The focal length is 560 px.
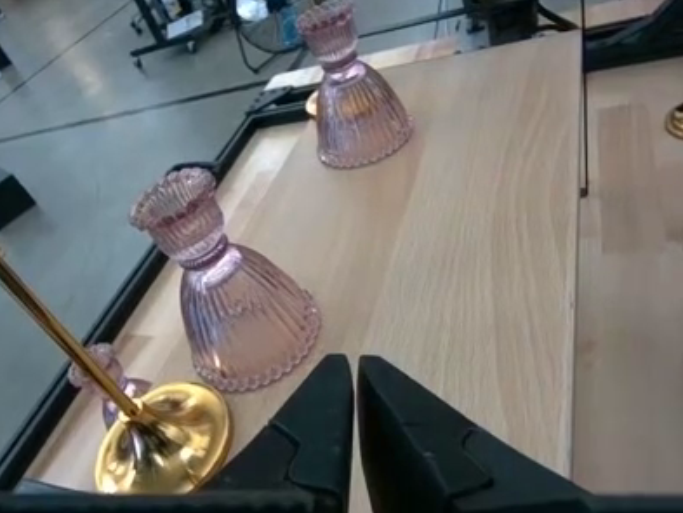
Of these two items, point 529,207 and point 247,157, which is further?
point 247,157

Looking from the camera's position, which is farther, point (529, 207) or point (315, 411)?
point (529, 207)

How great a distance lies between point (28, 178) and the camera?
3586 millimetres

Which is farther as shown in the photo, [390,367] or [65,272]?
[65,272]

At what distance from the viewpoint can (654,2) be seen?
2.341ft

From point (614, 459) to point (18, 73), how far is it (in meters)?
5.863

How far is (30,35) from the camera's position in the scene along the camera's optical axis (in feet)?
17.363

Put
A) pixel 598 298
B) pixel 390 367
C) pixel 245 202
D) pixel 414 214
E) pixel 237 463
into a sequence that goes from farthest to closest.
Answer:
pixel 245 202
pixel 598 298
pixel 414 214
pixel 390 367
pixel 237 463

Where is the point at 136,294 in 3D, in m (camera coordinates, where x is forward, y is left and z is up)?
(0.603, 0.226, -0.042)

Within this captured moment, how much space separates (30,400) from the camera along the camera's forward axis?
1.948m

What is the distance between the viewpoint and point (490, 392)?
0.731 ft

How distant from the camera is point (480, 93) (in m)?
0.401

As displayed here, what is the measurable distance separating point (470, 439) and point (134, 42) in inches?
211.88

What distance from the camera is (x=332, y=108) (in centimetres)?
37.0

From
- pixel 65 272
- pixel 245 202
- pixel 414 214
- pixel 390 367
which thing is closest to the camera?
pixel 390 367

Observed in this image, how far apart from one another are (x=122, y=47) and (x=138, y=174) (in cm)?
240.0

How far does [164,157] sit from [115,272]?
925mm

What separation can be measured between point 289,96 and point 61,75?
485.8 centimetres

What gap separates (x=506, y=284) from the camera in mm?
262

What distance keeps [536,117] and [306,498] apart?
358 millimetres

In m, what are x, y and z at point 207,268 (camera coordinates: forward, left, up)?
(0.246, 0.060, -0.006)

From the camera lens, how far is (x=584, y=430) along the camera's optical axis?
1.157ft

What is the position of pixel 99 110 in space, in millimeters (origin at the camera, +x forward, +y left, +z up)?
(3943, 1731, 1043)
